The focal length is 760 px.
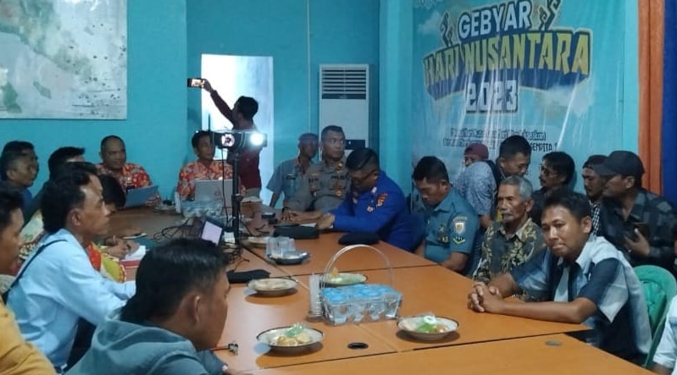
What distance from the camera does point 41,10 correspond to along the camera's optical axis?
20.1ft

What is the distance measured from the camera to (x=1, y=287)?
301 cm

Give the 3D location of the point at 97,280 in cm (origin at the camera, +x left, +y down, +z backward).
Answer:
(79, 30, -249)

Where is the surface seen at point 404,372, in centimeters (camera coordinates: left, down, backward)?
(-18, 52, -212)

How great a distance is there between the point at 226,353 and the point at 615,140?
9.75ft

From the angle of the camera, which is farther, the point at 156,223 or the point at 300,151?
the point at 300,151

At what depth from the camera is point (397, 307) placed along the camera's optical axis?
2739 millimetres

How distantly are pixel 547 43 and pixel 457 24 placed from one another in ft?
4.34

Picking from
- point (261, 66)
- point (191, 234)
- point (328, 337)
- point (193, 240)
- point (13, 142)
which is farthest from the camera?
point (261, 66)

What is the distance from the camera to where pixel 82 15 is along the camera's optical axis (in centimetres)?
623

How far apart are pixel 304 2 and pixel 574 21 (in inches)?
143

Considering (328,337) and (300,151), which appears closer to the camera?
(328,337)

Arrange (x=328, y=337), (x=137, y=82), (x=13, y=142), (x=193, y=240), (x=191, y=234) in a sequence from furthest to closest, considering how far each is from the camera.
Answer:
(x=137, y=82) → (x=13, y=142) → (x=191, y=234) → (x=328, y=337) → (x=193, y=240)

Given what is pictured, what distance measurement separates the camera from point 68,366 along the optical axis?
102 inches

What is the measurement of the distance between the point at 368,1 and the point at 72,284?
20.1ft

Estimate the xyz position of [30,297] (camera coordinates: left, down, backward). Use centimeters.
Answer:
(98, 35, -242)

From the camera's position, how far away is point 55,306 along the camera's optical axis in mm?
2463

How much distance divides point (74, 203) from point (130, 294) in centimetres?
37

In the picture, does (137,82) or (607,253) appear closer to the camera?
(607,253)

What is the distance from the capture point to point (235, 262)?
375cm

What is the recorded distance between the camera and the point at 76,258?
8.13 feet

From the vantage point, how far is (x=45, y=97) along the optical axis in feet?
20.3

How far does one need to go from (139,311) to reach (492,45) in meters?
4.55
